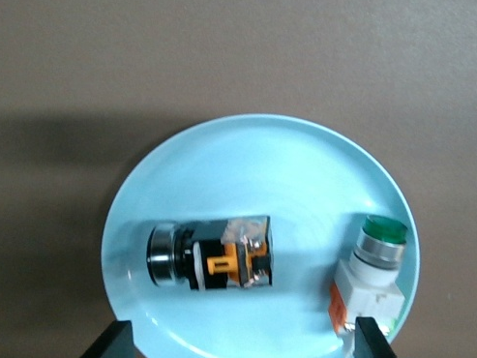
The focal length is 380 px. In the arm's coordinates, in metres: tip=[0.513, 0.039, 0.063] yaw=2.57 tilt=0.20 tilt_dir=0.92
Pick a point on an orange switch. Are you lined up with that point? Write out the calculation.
Orange switch: pixel (211, 254)
Spot straight below the gripper: (251, 282)
Error right in the picture ≈ -0.021 m
Error up in the picture ≈ 0.015 m
Picture right, in the arm's axes = (cos(yaw), sin(yaw)) = (cos(2.57), sin(2.57)) = (-0.841, 0.541)
Picture up, in the arm's axes = (-sin(yaw), cos(yaw)) = (-0.541, -0.841)
Move = error right * picture right + error up * picture up = -0.021 * (-0.841, 0.541) + 0.015 * (-0.541, -0.841) = (0.010, -0.024) m
Goal = tip + move = (0.513, 0.039) + (0.010, -0.024) = (0.523, 0.015) m
Distance to move = sqrt(0.010^2 + (-0.024)^2) = 0.026 m
Lined up (within 0.02 m)? 0.026 >= 0.02, so no
